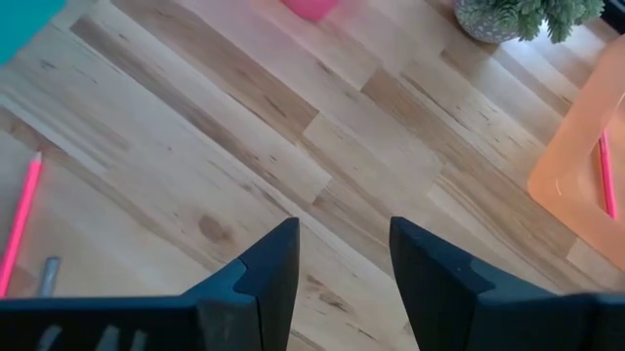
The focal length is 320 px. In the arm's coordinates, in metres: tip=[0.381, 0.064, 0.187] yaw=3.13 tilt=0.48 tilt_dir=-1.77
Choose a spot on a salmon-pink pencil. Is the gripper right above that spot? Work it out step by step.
Salmon-pink pencil: at (10, 257)
Going straight down, the gripper lands at: (310, 219)
Gap right in the picture ≈ -0.250 m
Gap up in the picture ≈ -0.032 m
Picture right, in the arm's axes = (cos(yaw), sin(yaw)) = (cos(3.13), sin(3.13)) = (-1.000, 0.012)
Picture up, in the arm's axes = (-sin(yaw), cos(yaw)) = (-0.012, -1.000)
Move = gap right · picture right + gap up · picture up = -0.250 · (-1.000, 0.012) + (-0.032) · (-0.012, -1.000) = (0.250, 0.029) m
Target = tip + move = (0.381, 0.064) + (0.250, 0.029) = (0.631, 0.093) m
Distance to move = √(0.250² + 0.029²) = 0.252 m
Lined up (within 0.02 m)? 0.252 ≥ 0.02, so no
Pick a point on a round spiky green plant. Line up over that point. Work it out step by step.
Round spiky green plant: at (528, 19)
Going straight down, the gripper lands at: (310, 219)
Gap right in the picture ≈ 0.186 m
Gap up in the picture ≈ 0.176 m
Picture right, in the arm's axes = (cos(yaw), sin(yaw)) = (cos(3.13), sin(3.13)) = (-1.000, 0.012)
Picture up, in the arm's axes = (-sin(yaw), cos(yaw)) = (-0.012, -1.000)
Move = gap right · picture right + gap up · picture up = 0.186 · (-1.000, 0.012) + 0.176 · (-0.012, -1.000) = (-0.188, -0.174) m
Target = tip + move = (0.381, 0.064) + (-0.188, -0.174) = (0.193, -0.110) m
Distance to move = √((-0.188)² + (-0.174)²) = 0.256 m
Already lined up (within 0.02 m)? 0.256 ≥ 0.02, so no
